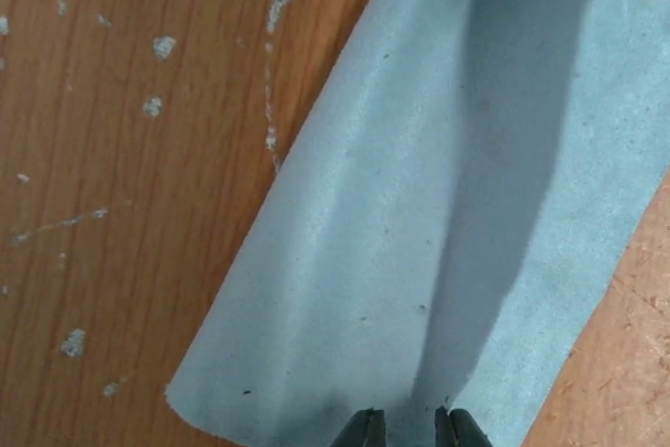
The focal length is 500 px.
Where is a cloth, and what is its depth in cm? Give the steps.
Location: (491, 134)
Endpoints: (316, 103), (617, 260)
Span in pixels = √((617 − 316)² + (260 − 103)²) = 339 px
Actual span ≈ 6.6 cm
Distance = focal length × actual span ÷ span in pixels = 500 × 6.6 ÷ 339 = 9.7 cm
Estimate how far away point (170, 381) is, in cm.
10.4
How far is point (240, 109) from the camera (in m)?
0.101
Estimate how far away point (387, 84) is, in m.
0.094
